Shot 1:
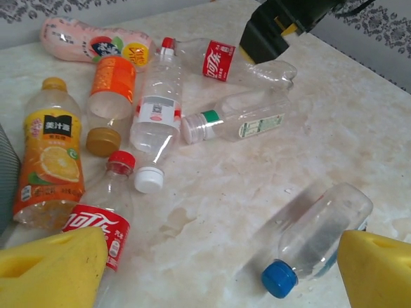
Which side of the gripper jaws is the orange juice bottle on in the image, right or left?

Left.

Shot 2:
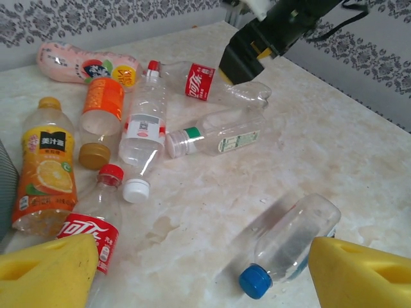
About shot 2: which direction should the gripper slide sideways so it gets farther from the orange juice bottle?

Right.

